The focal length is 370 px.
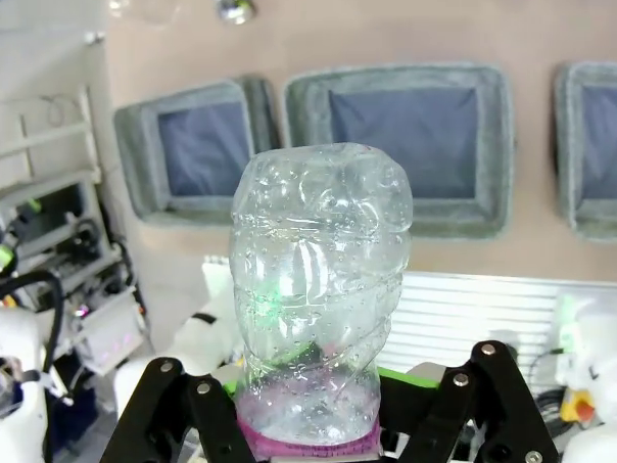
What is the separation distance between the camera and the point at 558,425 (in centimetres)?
68.1

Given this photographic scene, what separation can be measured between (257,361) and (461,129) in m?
0.461

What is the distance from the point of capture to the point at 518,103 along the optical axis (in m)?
0.427

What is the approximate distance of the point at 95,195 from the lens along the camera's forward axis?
2052mm

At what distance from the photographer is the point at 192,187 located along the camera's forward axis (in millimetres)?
672

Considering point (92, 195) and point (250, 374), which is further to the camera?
point (92, 195)

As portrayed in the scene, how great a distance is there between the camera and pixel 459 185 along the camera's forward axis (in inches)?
19.50

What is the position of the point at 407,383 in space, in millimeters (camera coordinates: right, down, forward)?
(29, 45, 102)

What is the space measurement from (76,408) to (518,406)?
309.2 cm

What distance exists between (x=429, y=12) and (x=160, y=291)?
7.372 ft

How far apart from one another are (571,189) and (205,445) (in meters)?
0.464

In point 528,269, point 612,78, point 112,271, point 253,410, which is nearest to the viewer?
point 253,410

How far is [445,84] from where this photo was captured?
1.474 feet

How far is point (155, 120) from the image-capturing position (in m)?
0.642

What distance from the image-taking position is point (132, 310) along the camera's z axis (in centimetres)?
239.5

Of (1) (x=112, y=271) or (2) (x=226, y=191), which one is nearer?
(2) (x=226, y=191)

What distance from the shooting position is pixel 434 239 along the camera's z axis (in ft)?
1.529

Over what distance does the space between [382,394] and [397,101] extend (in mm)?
455

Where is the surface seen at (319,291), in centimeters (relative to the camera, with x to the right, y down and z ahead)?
(0.3, 1.6, 9.6)

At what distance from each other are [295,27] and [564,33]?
1.266ft

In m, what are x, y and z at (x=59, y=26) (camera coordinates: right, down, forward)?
(-1.684, -1.397, 1.851)

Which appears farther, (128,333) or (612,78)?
(128,333)

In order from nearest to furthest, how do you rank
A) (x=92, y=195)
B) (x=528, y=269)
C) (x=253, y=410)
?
(x=253, y=410)
(x=528, y=269)
(x=92, y=195)
